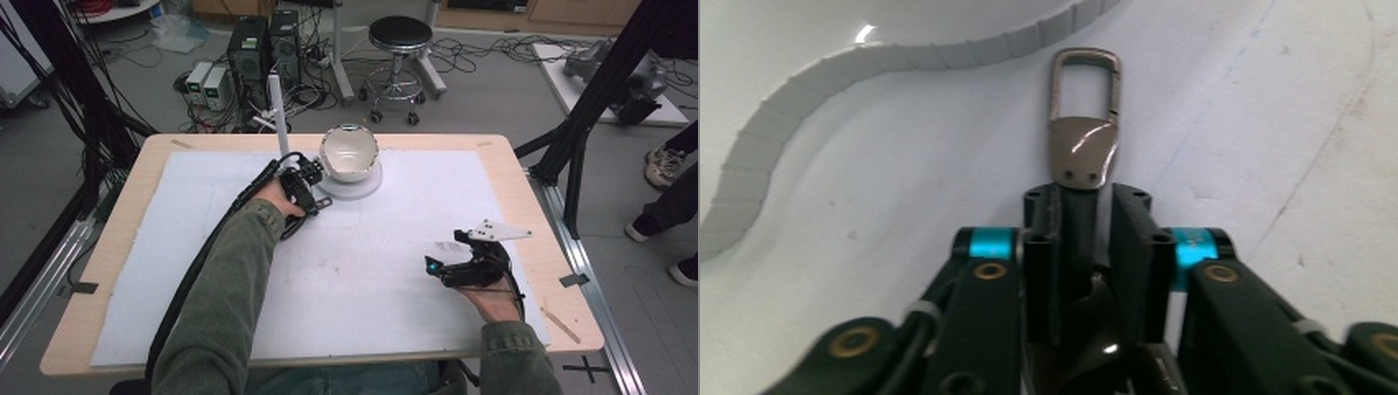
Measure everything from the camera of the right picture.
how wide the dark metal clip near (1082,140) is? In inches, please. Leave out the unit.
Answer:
0.8
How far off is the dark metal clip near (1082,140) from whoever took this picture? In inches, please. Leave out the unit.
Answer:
3.6
